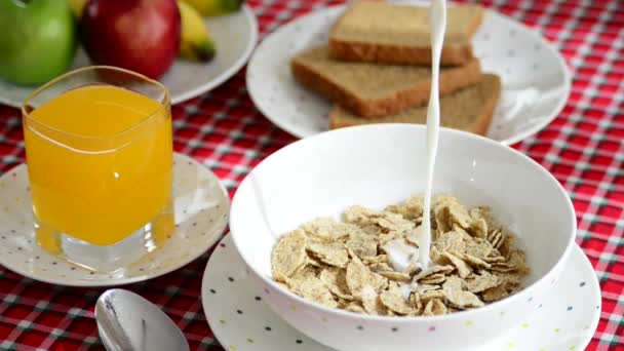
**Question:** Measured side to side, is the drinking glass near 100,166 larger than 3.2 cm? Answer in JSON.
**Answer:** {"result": true}

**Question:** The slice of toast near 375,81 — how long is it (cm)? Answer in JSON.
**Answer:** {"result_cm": 10.2}

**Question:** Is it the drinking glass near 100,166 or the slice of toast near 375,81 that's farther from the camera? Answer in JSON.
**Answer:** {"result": "slice of toast"}

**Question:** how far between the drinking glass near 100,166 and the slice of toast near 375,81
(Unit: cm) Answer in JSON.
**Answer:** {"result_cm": 20.5}

